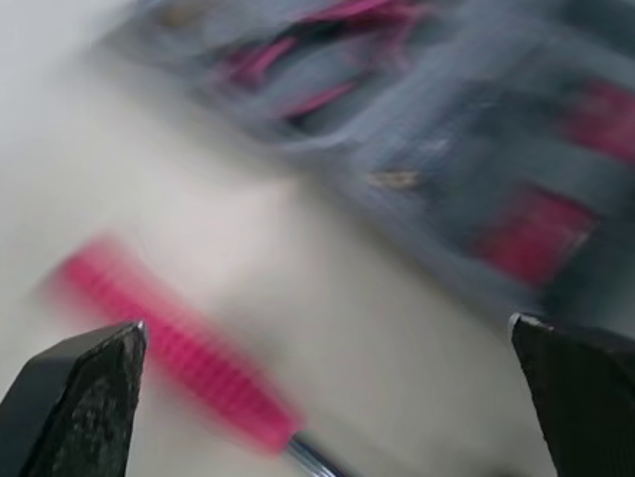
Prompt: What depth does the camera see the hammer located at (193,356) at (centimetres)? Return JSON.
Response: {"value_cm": 18.3}

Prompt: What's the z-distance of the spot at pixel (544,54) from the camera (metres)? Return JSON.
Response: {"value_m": 0.273}

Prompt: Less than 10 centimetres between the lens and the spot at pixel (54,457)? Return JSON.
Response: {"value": true}

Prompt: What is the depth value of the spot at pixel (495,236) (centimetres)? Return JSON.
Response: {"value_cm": 21.2}

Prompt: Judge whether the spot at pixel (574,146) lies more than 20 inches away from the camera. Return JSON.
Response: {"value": false}

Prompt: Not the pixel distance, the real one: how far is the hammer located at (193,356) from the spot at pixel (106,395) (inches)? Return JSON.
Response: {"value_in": 4.2}

